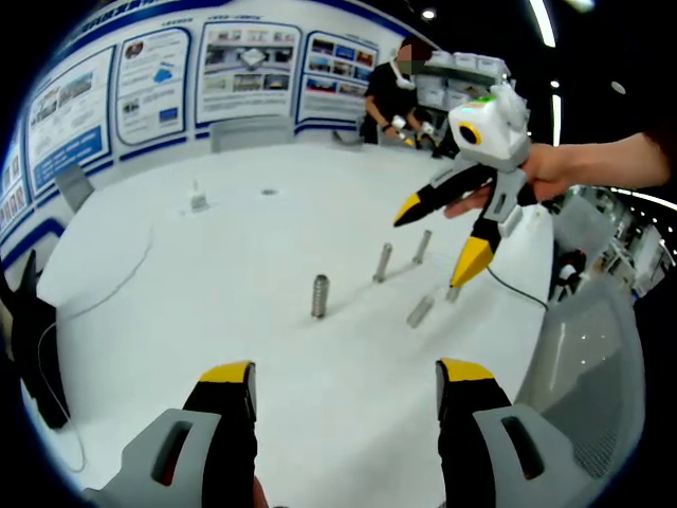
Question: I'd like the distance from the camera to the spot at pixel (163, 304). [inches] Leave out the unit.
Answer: 8

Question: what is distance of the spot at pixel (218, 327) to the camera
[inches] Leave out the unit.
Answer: 8

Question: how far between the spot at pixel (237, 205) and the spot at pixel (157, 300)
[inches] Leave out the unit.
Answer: 11

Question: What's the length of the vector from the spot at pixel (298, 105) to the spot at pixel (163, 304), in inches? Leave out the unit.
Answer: 91

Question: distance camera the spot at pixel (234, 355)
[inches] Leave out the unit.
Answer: 8

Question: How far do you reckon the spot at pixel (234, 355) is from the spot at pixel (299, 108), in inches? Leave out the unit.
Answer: 93

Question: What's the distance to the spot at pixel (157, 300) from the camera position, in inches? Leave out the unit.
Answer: 8

